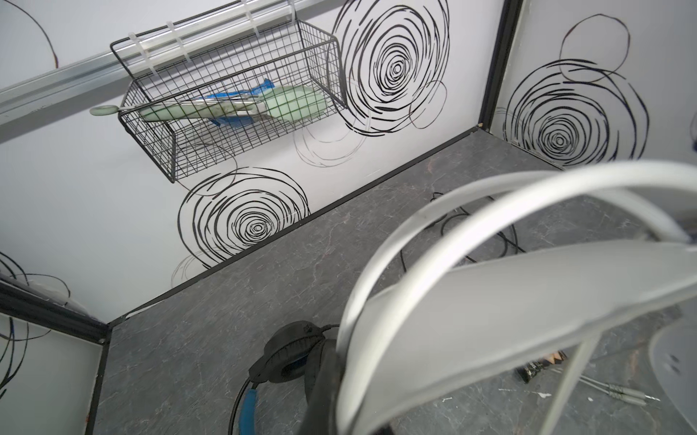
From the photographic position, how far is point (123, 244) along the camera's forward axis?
0.530 m

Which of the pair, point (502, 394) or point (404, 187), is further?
point (404, 187)

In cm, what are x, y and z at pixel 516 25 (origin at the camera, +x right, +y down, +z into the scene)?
(42.2, -45.3, 60.1)

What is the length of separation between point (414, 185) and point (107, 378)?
0.795 m

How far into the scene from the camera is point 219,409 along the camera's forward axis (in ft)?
1.384

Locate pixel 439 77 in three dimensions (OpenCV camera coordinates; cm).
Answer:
(24.2, -34.9, 63.0)

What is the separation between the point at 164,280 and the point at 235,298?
22.2cm

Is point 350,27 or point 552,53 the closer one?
point 350,27

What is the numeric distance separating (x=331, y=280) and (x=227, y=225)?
0.302 m

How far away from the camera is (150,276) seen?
59.7 cm

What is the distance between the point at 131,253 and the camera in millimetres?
547

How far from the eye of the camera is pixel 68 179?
423mm

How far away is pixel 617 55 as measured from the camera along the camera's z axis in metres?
0.473

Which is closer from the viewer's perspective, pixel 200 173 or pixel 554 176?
pixel 554 176

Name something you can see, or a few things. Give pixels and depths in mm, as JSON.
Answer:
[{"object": "black headset", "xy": [287, 358], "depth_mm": 364}]

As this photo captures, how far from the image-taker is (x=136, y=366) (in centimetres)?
50.1

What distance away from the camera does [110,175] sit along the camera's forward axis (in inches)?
17.61

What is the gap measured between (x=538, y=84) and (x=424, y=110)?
27.9 cm
